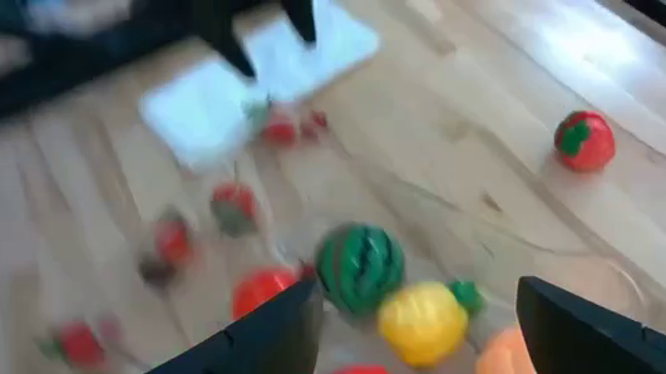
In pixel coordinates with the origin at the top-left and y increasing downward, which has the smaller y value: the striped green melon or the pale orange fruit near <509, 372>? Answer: the striped green melon
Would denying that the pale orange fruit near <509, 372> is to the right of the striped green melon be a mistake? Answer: yes
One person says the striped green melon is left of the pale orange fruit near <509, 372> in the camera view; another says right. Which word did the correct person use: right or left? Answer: left
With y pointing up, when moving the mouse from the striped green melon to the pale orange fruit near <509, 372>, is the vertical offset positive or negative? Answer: negative
